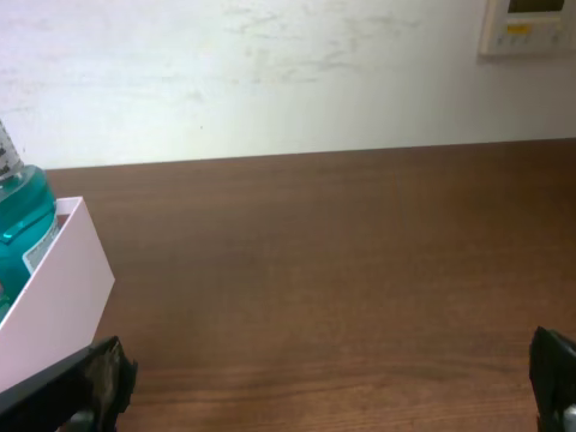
Teleop check — nudging the hand 310 millimetres forward, would it still be short of the mouthwash bottle seen at (7,214)? -> no
How should I move, left or right, to get my gripper in line with the mouthwash bottle seen at (7,214)? -> left
